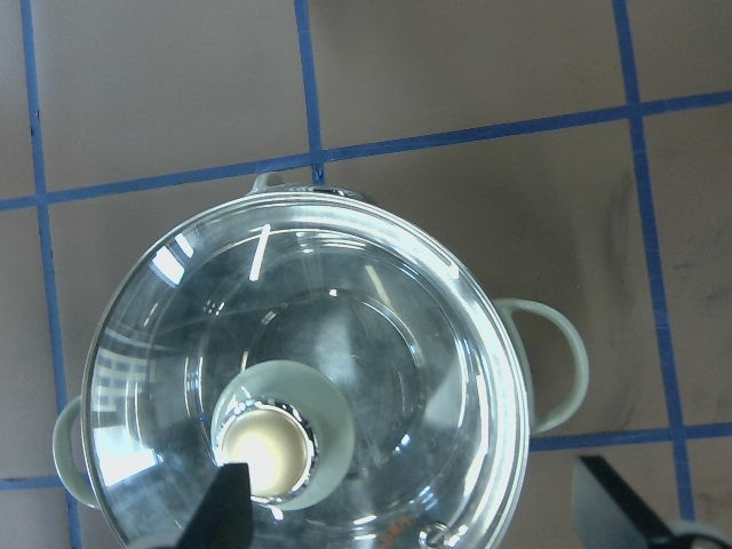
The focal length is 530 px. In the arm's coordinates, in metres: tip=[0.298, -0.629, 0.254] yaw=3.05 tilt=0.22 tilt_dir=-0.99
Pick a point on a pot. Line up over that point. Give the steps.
Pot: at (299, 336)
Where the gripper would land: (427, 392)
Offset right in the picture ≈ -0.085 m
Offset up in the picture ≈ 0.033 m
Picture right, in the arm's axes = (cos(yaw), sin(yaw)) = (cos(3.05), sin(3.05)) = (-0.996, 0.091)
Picture up, in the arm's axes = (-sin(yaw), cos(yaw)) = (-0.091, -0.996)
Move = offset right × picture right + offset up × picture up = -0.085 × (-0.996, 0.091) + 0.033 × (-0.091, -0.996) = (0.082, -0.041) m
New position = tip + move = (0.298, -0.629) + (0.082, -0.041) = (0.380, -0.670) m
Distance to move = √(0.082² + (-0.041)²) = 0.092 m
Lined up before moving (within 0.02 m)? 0.092 ≥ 0.02, so no
